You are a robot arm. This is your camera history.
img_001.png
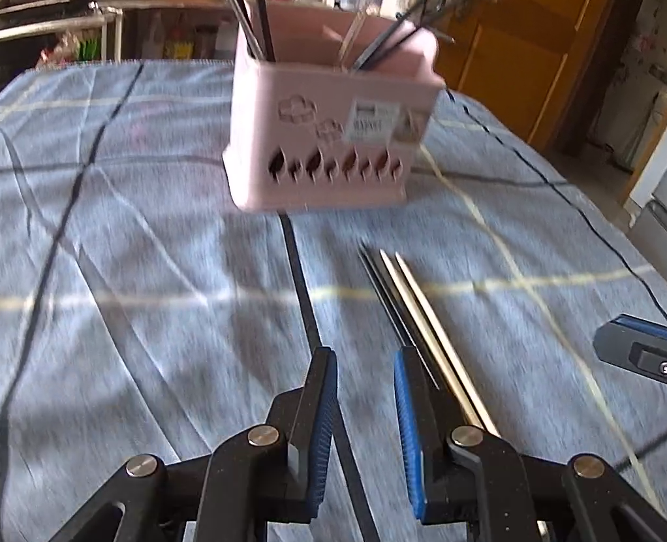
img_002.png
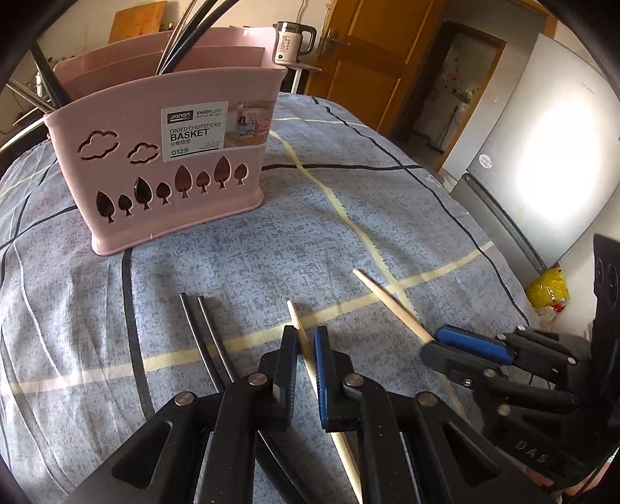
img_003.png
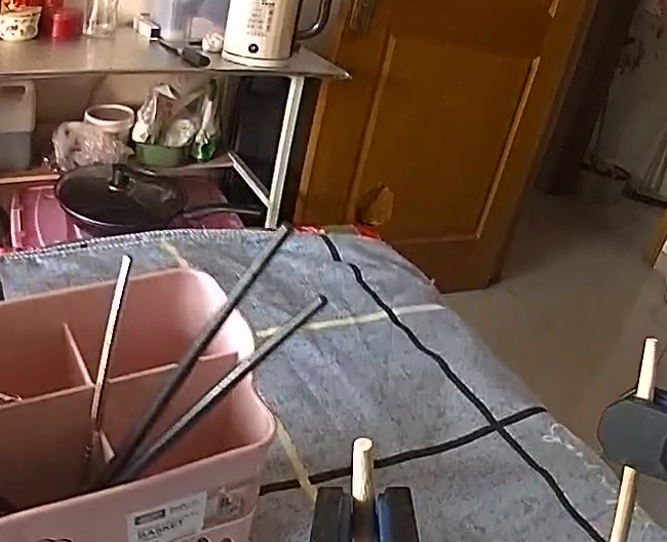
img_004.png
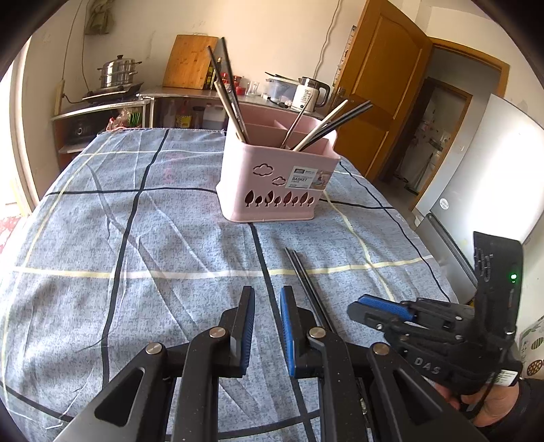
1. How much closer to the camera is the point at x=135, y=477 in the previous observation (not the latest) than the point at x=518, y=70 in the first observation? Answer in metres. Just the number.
1.204
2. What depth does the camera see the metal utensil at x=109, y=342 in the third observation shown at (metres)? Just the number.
0.251
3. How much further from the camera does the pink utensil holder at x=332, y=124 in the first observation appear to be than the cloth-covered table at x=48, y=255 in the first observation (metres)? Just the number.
0.053
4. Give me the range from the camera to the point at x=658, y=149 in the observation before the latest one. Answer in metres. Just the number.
3.626
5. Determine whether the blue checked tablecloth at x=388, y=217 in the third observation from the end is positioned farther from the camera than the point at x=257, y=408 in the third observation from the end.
yep
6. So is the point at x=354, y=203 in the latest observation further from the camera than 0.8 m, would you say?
nope
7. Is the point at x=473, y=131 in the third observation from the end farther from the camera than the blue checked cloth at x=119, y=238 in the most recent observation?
yep
